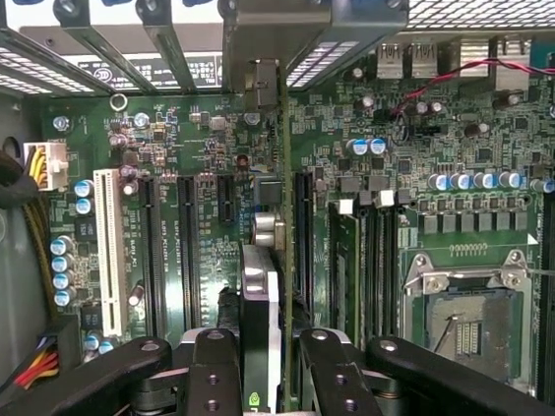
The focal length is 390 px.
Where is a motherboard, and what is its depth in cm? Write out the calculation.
Pixel: (418, 205)
Opposite edges: (51, 235), (541, 235)
Size in the image = 541 - 51 = 490 px
Physical size ~ 27.3 cm
Depth = focal length * physical size / size in the image = 390 * 27.3 / 490 = 21.7 cm
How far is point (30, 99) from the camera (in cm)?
19.5
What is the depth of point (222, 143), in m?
0.206
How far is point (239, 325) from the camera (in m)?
0.120
